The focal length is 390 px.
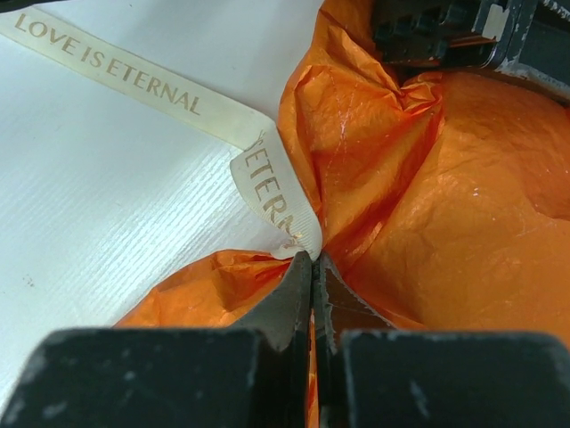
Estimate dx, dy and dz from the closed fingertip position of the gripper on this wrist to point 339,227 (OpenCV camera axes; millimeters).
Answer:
(12, -12, 7)

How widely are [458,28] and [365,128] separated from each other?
0.178 feet

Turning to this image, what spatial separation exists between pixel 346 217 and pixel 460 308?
6.2cm

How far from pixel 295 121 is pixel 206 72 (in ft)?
0.291

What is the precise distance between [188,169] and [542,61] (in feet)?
0.579

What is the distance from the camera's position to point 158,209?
0.223m

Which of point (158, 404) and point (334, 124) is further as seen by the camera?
point (334, 124)

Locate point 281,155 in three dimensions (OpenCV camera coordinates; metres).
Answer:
(-0.001, -0.024, 0.160)

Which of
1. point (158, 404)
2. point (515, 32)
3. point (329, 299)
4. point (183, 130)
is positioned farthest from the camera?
point (183, 130)

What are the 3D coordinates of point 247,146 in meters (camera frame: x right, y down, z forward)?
(-0.021, -0.038, 0.218)

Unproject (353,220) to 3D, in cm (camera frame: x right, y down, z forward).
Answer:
(2.9, 0.3, 15.8)

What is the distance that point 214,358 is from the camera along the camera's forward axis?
0.034 meters

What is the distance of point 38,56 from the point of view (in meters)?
0.232

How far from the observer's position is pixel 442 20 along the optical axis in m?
0.124

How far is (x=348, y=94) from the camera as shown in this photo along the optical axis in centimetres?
16.7

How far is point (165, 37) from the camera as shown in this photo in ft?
0.740

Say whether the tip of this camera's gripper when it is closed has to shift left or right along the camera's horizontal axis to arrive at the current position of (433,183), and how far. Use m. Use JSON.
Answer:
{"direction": "right", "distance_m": 0.051}

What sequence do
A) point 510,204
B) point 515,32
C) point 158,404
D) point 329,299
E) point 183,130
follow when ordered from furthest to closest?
point 183,130, point 510,204, point 515,32, point 329,299, point 158,404

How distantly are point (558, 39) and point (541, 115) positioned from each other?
0.036 meters

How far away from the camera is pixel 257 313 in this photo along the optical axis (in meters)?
0.088

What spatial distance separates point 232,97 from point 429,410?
0.698ft

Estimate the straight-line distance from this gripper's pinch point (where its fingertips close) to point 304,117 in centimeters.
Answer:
6.2

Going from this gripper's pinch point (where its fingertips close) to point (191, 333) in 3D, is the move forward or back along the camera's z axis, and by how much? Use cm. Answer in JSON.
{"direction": "back", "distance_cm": 11.4}

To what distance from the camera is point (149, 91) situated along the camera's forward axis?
0.226m

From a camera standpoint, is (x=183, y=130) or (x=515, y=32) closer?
(x=515, y=32)

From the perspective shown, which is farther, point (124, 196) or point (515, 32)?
point (124, 196)

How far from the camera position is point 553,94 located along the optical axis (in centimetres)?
15.0
